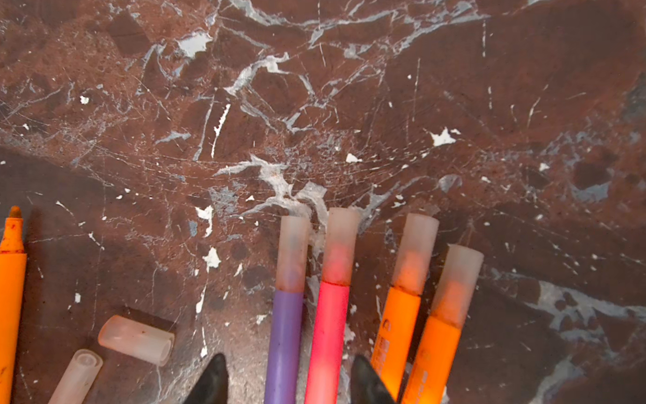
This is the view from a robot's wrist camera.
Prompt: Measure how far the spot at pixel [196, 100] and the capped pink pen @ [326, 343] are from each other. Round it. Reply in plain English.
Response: In the real scene, the spot at pixel [196, 100] and the capped pink pen @ [326, 343] are separated by 15 cm, point to point.

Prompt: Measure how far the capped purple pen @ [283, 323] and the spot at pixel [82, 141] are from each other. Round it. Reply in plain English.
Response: In the real scene, the capped purple pen @ [283, 323] and the spot at pixel [82, 141] are separated by 16 cm, point to point.

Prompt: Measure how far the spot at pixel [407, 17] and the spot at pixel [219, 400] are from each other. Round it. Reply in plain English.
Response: In the real scene, the spot at pixel [407, 17] and the spot at pixel [219, 400] are separated by 20 cm, point to point.

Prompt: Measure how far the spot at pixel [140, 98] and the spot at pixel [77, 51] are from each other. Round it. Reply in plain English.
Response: In the real scene, the spot at pixel [140, 98] and the spot at pixel [77, 51] are separated by 6 cm, point to point.

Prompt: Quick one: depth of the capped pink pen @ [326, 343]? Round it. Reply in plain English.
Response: The range from the camera to the capped pink pen @ [326, 343] is 16 cm.

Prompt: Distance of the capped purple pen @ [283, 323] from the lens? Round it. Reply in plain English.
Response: The capped purple pen @ [283, 323] has a depth from the camera of 16 cm.

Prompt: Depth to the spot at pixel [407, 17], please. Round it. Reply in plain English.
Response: The distance from the camera to the spot at pixel [407, 17] comes out to 19 cm.

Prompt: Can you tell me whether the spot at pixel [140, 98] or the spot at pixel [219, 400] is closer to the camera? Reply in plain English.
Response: Between the spot at pixel [140, 98] and the spot at pixel [219, 400], the lens is nearest to the spot at pixel [219, 400].

